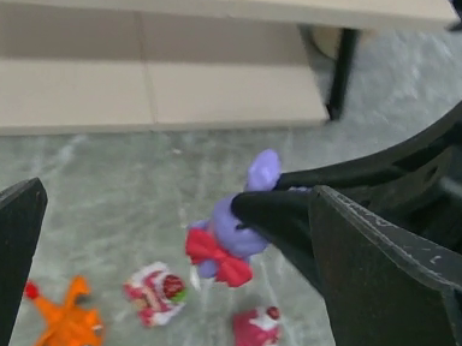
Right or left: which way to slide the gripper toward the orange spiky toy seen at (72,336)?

For the orange spiky toy seen at (72,336), it's left.

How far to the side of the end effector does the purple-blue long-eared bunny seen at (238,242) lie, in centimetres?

About 3.0 cm to the right.

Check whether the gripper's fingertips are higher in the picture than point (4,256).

Yes.

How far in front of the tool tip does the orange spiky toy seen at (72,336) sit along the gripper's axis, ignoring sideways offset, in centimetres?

3.0 cm or so.

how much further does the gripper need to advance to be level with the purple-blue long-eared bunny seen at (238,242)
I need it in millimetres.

Still 35 mm.

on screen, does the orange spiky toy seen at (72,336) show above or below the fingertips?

The orange spiky toy seen at (72,336) appears below the fingertips in the frame.

